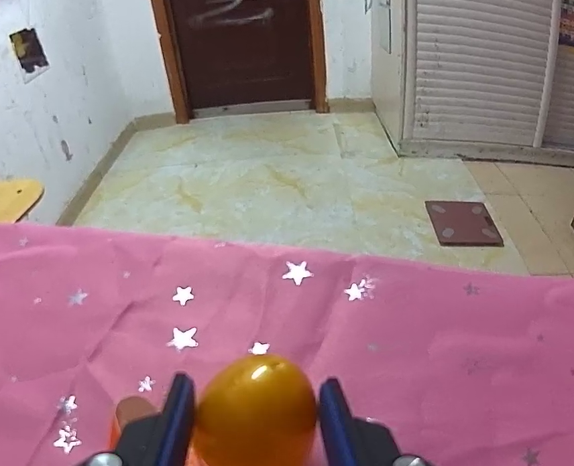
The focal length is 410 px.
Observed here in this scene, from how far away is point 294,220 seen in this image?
153.6cm

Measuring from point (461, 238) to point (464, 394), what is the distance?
1359 millimetres

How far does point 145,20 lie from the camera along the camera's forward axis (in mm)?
2027

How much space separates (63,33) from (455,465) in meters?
2.09

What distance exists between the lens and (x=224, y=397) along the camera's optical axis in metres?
0.11

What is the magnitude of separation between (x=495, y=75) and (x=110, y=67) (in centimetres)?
200.2

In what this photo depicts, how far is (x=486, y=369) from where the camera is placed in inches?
6.36

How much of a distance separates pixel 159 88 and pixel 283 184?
44.88 inches

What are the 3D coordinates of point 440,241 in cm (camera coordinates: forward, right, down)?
(139.3, 54.1, 1.7)

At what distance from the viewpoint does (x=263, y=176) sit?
1.81 meters

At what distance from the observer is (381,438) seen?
8.5 centimetres

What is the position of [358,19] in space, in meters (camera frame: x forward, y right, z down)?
(2.041, 0.405, -1.190)

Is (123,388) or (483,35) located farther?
(483,35)

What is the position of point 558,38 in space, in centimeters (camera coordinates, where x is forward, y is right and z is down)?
(146.8, 126.9, -95.9)

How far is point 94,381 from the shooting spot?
16.6cm

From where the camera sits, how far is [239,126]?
227.6 cm

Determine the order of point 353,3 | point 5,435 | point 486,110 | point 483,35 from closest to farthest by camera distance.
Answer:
1. point 5,435
2. point 483,35
3. point 486,110
4. point 353,3

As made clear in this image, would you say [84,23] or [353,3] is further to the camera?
[353,3]

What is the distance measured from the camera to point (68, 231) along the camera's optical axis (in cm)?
26.3

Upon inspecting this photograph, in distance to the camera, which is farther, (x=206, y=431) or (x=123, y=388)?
(x=123, y=388)

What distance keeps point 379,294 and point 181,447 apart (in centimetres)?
13.7

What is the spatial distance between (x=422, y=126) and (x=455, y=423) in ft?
6.05

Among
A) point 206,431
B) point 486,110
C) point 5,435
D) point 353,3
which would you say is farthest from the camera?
point 353,3
